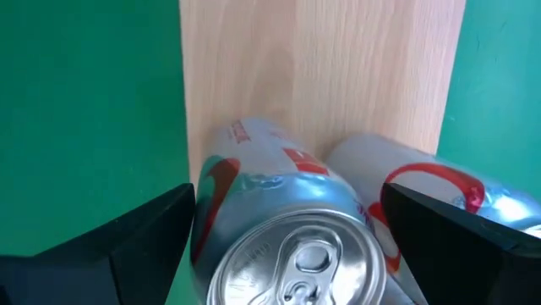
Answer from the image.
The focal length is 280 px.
* **horizontal and vertical gripper correction for the can at pixel 286,249:** Left by 0.5 cm, down by 0.4 cm.
